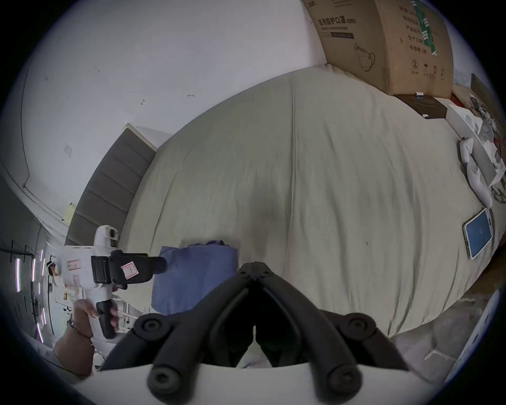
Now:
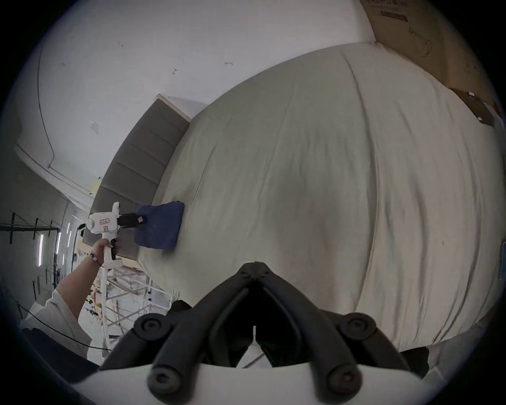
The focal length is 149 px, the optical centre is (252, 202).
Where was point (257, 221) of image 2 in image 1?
[202, 240]
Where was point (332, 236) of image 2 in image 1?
[256, 248]
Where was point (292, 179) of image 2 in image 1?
[228, 204]
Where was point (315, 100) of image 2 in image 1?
[254, 132]
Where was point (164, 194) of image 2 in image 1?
[132, 222]
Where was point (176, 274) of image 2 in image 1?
[146, 292]
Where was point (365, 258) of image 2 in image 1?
[284, 263]
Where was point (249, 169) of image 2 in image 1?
[198, 198]
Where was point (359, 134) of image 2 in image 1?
[283, 159]
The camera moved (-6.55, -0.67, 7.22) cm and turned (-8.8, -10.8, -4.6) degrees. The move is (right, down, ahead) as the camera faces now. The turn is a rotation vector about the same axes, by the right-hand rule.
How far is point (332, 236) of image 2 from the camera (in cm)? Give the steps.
Same point in image 1: (256, 248)
Lens distortion: too large to triangulate
Depth ≈ 19.8 cm
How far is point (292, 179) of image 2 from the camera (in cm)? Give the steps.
Same point in image 1: (228, 204)
Lens distortion: small
With the camera's turn undone = (228, 204) rotated by (8.8, 10.8, 4.6) degrees = (257, 180)
Shift in x = 257 - 292 = -35 px
Pixels from centre = 257 - 252 = 5 px
Depth = (focal length · move right - pixels from centre · move ahead) / shift = (149 · (-6.55) - 5 · 7.22) / (-35) = (-975.95 - 36.1) / (-35) = -1012.05 / (-35) = 28.9 cm
